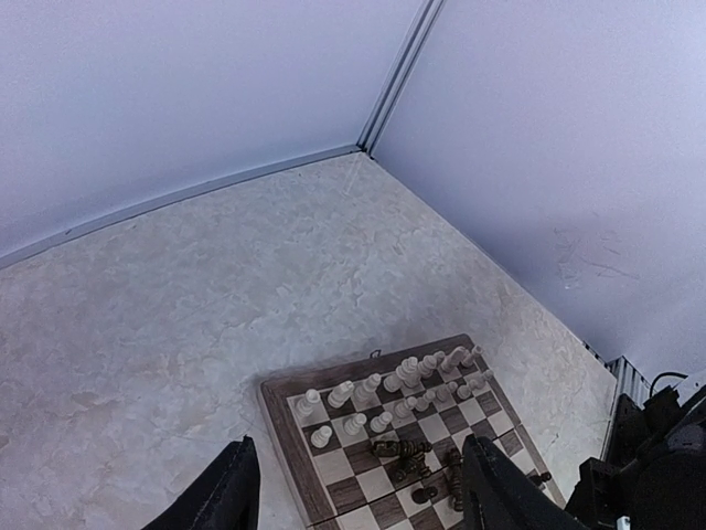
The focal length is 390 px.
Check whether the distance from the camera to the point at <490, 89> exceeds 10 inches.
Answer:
yes
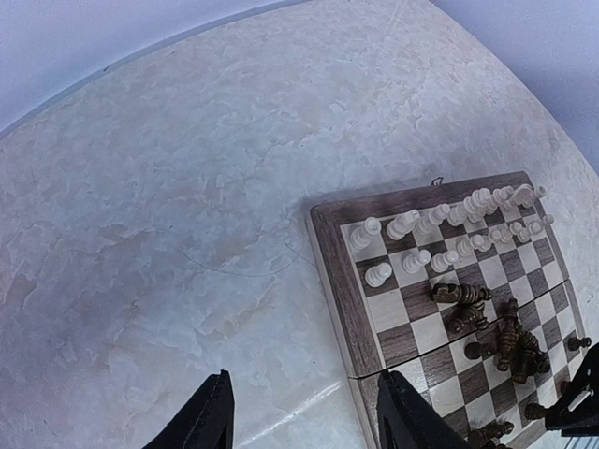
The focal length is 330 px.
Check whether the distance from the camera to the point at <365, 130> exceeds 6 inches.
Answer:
yes
